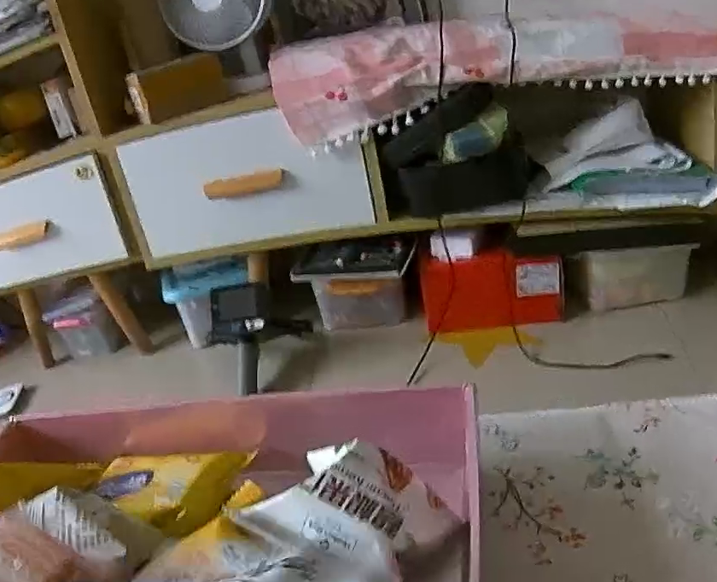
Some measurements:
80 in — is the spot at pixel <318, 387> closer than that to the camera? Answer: Yes.
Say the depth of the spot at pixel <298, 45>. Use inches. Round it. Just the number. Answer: 38
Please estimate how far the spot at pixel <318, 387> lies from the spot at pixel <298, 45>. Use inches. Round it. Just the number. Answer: 21
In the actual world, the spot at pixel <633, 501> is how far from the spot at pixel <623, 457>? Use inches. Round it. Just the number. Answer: 1
